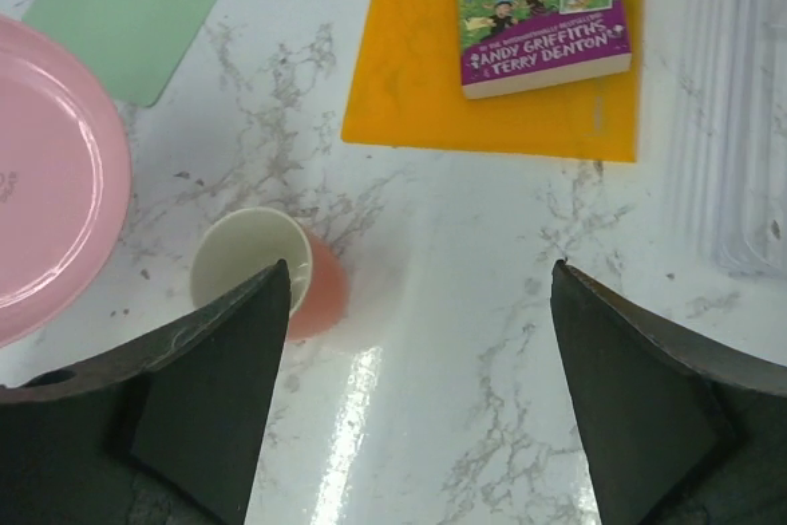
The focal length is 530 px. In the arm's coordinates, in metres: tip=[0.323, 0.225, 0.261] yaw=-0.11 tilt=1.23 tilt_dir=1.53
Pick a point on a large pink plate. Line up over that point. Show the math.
Large pink plate: at (63, 142)
Spot straight below the gripper: (487, 352)
Gap right in the image ≈ -0.238 m
Gap up in the image ≈ 0.114 m
Image right, in the arm's axes = (cos(yaw), sin(yaw)) = (cos(-0.11), sin(-0.11)) = (0.994, -0.110)
Image up, in the arm's axes = (-sin(yaw), cos(yaw)) = (0.110, 0.994)
Move = gap right * image right + gap up * image up = -0.238 * (0.994, -0.110) + 0.114 * (0.110, 0.994) = (-0.224, 0.139) m
Goal = tip + move = (0.323, 0.225) + (-0.224, 0.139) = (0.099, 0.364) m
Distance to move = sqrt((-0.224)^2 + 0.139^2) = 0.264 m
Lined up before moving (within 0.02 m)? 0.264 >= 0.02, so no
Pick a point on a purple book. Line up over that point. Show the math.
Purple book: at (542, 23)
Spot straight below the gripper: (487, 352)
Gap right in the image ≈ 0.058 m
Gap up in the image ≈ 0.247 m
Image right, in the arm's axes = (cos(yaw), sin(yaw)) = (cos(-0.11), sin(-0.11)) = (0.994, -0.110)
Image up, in the arm's axes = (-sin(yaw), cos(yaw)) = (0.110, 0.994)
Move = gap right * image right + gap up * image up = 0.058 * (0.994, -0.110) + 0.247 * (0.110, 0.994) = (0.085, 0.239) m
Goal = tip + move = (0.323, 0.225) + (0.085, 0.239) = (0.408, 0.464) m
Distance to move = sqrt(0.085^2 + 0.239^2) = 0.254 m
Lined up before moving (within 0.02 m)? 0.254 >= 0.02, so no
